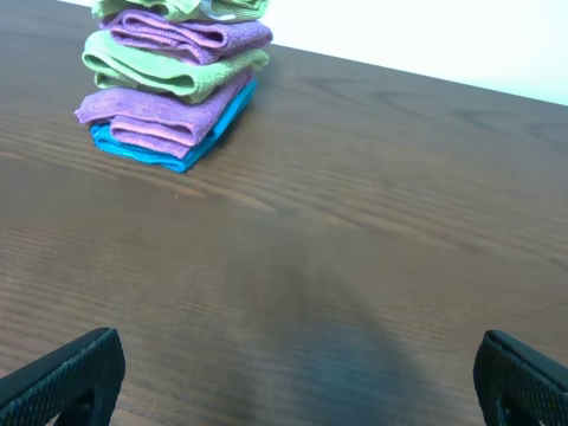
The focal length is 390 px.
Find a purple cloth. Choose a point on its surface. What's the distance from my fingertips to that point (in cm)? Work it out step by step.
Where the fingertips would meet: pixel (293, 349), depth ≈ 9.5 cm
Purple cloth: pixel (200, 42), depth ≈ 31.4 cm
Forward = object depth − fingertip depth = 31.4 − 9.5 = 21.9 cm
Right of the fingertips ≈ -7.8 cm
Down from the fingertips ≈ -17.4 cm
Total distance = √(forward² + right² + down²) = √(21.9² + (-7.8)² + (-17.4)²) = 29.0 cm
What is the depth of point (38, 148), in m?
0.338
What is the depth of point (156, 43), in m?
0.326
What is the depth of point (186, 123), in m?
0.321
